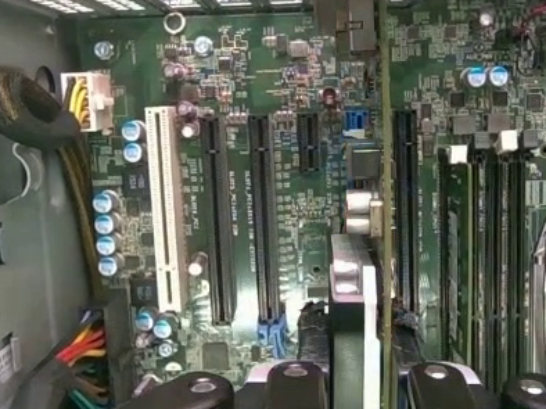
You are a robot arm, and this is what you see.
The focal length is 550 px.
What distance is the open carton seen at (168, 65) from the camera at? I don't see the open carton anywhere in the frame.
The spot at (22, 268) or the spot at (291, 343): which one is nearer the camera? the spot at (22, 268)
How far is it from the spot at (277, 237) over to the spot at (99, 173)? 0.082 m
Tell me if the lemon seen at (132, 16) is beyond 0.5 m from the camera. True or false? I can't answer that: there isn't a lemon in the photo.
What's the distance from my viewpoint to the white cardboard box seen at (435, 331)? I can't spot any white cardboard box.
